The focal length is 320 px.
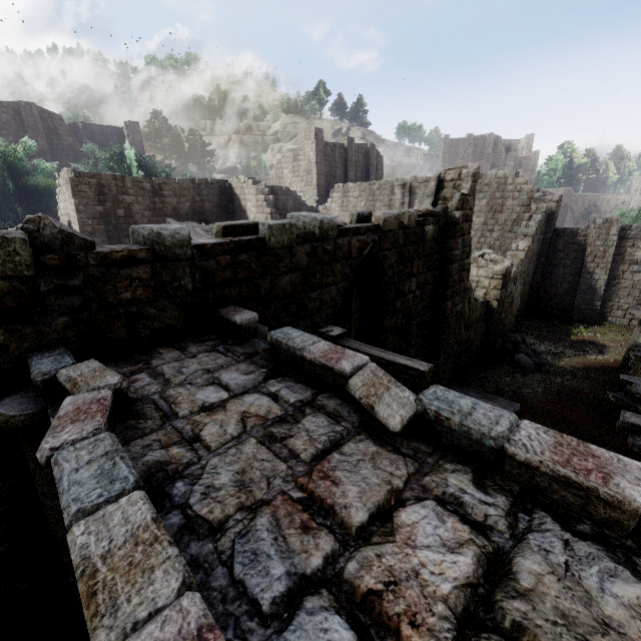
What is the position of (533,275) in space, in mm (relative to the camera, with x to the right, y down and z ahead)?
(13634, -2855, 20531)

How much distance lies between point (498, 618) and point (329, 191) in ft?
115

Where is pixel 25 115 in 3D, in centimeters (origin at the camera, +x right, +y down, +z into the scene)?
(-2847, -1977, 3094)

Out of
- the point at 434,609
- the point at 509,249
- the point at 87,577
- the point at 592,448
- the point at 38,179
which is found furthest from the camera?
the point at 38,179

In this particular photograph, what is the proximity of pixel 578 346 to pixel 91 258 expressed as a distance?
20737 millimetres

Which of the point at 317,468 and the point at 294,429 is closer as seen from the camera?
the point at 317,468

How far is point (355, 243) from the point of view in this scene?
592cm

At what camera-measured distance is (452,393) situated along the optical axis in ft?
7.09

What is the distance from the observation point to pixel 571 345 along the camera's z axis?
54.8 ft

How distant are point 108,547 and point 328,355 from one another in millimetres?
1838

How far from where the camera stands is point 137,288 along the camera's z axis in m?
3.36

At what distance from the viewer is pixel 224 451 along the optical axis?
204 cm

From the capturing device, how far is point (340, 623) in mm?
1191

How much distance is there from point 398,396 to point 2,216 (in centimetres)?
3529

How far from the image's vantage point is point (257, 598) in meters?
1.27

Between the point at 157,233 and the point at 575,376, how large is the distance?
53.2 ft

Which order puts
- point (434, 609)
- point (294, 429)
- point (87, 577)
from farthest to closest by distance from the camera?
point (294, 429), point (434, 609), point (87, 577)

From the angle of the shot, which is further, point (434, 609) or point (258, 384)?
point (258, 384)

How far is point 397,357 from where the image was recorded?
3.81 metres

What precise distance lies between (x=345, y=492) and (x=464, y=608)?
680 millimetres

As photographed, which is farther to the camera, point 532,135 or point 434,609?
point 532,135

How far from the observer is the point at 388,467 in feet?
6.23

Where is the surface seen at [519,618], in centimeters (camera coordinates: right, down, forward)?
(74, 111, 120)
